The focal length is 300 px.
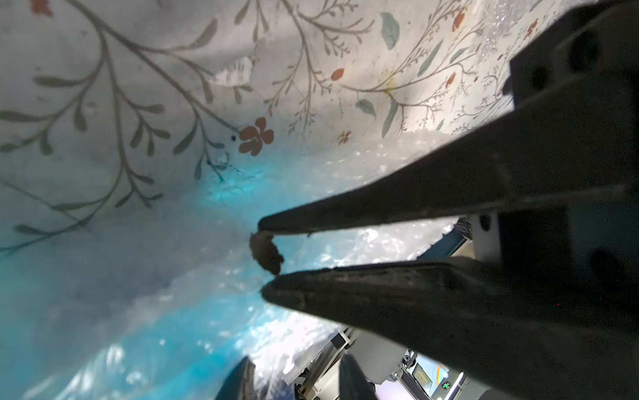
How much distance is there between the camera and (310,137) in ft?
0.51

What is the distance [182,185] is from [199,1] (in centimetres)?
5.9

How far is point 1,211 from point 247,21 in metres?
0.09

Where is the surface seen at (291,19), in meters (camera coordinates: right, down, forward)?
(-0.010, -0.058, 0.103)

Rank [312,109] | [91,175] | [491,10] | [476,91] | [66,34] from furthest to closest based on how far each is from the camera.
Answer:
[476,91] → [491,10] → [312,109] → [91,175] → [66,34]

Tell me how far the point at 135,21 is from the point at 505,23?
11.03 inches

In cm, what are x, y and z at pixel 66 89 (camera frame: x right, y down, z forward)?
(-6.2, -2.5, 6.7)

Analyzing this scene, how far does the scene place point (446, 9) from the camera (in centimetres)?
17.3

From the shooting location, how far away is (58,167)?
0.07 metres

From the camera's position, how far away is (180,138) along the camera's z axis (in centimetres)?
9.8

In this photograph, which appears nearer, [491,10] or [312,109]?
[312,109]

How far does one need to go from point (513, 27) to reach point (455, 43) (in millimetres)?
104

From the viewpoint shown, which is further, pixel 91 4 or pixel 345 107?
pixel 345 107

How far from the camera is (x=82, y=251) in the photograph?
9.3 cm

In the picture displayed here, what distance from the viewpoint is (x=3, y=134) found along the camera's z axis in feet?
0.21

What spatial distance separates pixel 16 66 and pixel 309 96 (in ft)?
0.32

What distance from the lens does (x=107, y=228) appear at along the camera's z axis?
0.319 ft

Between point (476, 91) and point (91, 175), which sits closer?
point (91, 175)

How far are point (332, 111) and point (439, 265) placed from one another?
0.09 metres

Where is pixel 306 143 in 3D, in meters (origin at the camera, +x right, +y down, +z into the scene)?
(-0.007, -0.027, 0.154)

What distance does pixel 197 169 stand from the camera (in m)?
0.11

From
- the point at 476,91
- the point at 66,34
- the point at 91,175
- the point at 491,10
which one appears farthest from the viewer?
the point at 476,91

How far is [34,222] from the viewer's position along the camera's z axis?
7.9cm
